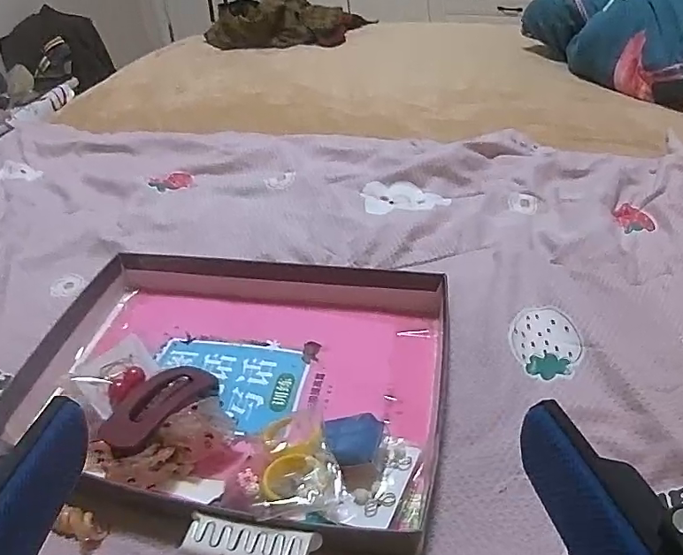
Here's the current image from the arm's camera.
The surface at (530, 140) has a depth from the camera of 0.714 meters.
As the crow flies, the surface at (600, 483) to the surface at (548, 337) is 0.343 meters.
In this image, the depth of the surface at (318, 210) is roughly 0.586 meters.
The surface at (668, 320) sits 0.403 meters from the camera.
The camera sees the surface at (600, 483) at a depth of 0.083 meters.
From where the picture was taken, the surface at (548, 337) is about 0.405 meters away.
